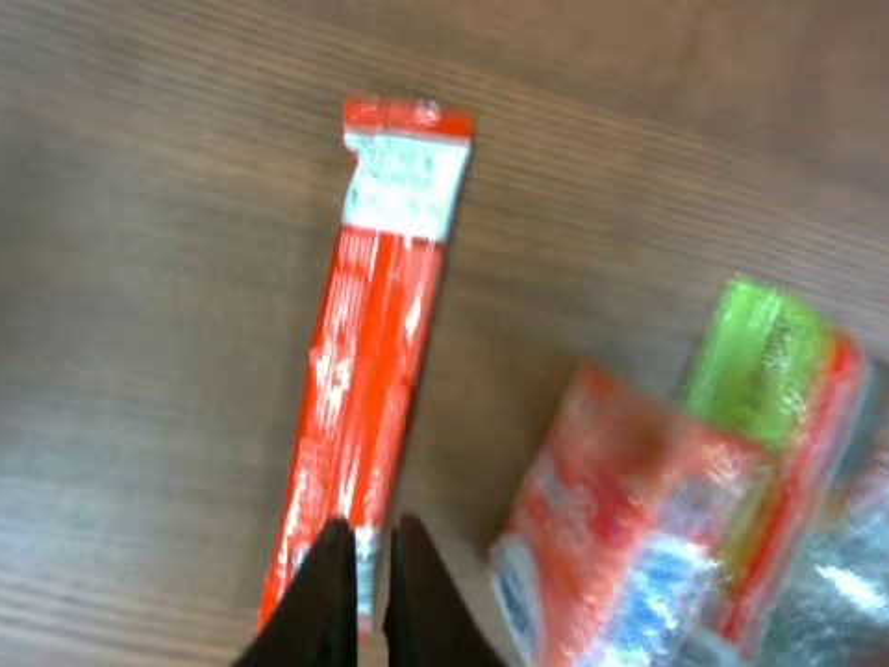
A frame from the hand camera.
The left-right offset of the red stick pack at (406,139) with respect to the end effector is 0.8 centimeters to the right.
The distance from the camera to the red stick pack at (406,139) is 15.0 centimeters.
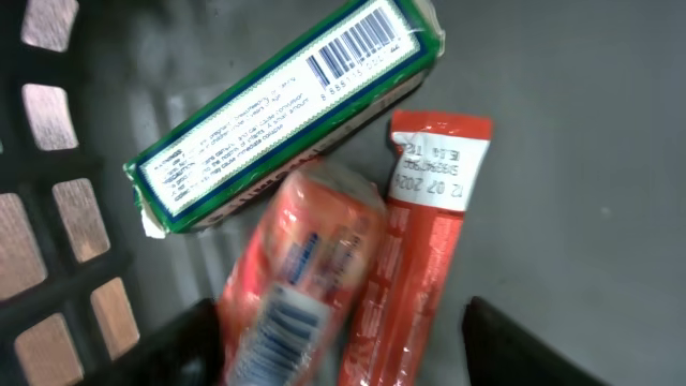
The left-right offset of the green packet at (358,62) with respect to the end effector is 0.5 centimeters to the right.
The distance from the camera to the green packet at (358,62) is 9.2 centimeters.
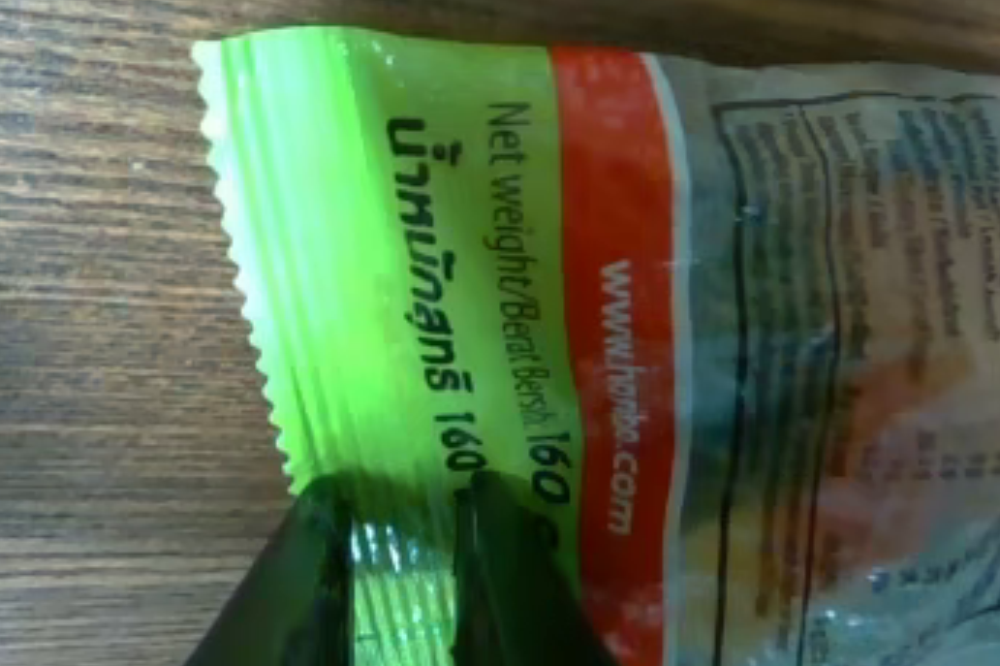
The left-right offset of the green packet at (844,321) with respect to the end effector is 4.1 centimeters to the right.
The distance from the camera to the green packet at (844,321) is 8.6 centimeters.
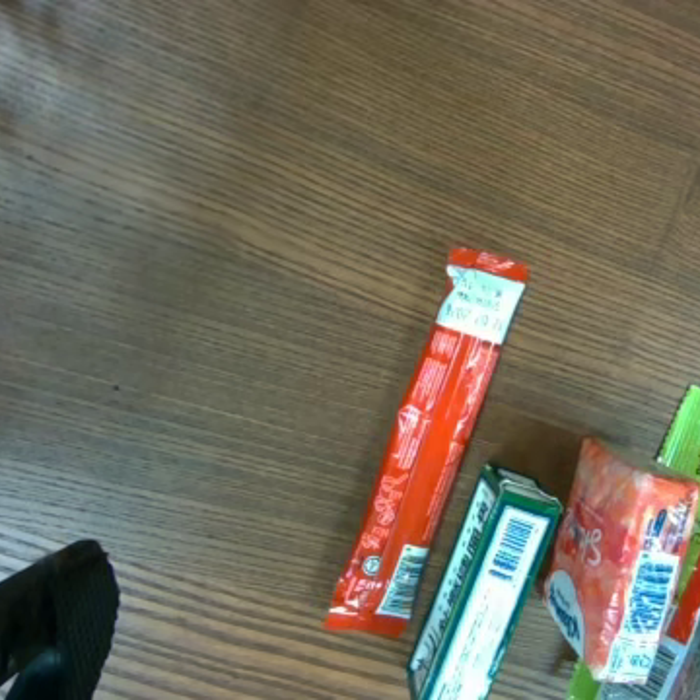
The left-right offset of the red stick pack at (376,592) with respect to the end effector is 2.1 centimeters to the left.
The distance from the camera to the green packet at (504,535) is 22.3 centimeters.
